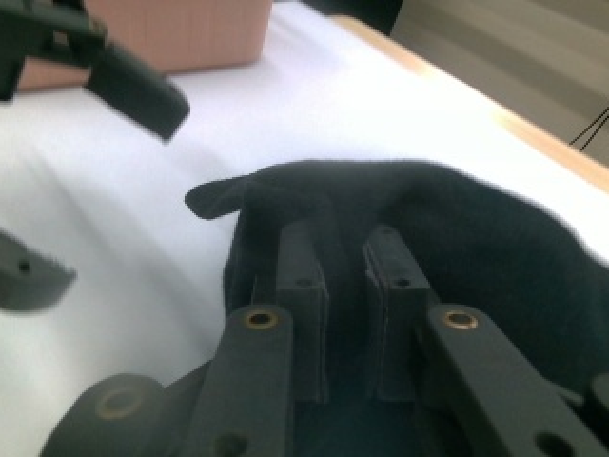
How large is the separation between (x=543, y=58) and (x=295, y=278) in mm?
1489

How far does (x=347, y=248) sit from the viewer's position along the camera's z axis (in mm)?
102

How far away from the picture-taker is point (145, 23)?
0.283 metres

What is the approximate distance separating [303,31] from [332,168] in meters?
0.388

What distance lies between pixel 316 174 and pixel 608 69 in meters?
1.411

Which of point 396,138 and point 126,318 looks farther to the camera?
point 396,138

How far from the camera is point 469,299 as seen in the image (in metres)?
0.102

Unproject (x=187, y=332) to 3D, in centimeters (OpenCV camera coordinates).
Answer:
(-5.0, 4.5, 17.7)

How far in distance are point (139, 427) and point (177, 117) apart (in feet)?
0.518

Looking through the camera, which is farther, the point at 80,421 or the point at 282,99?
the point at 282,99

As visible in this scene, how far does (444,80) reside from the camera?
19.31 inches

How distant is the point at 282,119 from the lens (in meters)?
0.317

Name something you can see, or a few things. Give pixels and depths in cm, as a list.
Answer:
- cloth [486,248]: 10.8 cm

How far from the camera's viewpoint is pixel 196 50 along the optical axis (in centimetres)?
32.3

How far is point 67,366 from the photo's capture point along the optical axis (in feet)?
0.511

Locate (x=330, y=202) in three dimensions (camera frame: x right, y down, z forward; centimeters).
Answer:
(0.7, -0.7, 11.8)

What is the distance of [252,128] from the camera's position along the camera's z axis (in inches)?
11.74

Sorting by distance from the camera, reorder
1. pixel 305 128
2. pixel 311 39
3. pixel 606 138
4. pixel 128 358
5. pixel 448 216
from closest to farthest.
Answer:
pixel 448 216 < pixel 128 358 < pixel 305 128 < pixel 311 39 < pixel 606 138
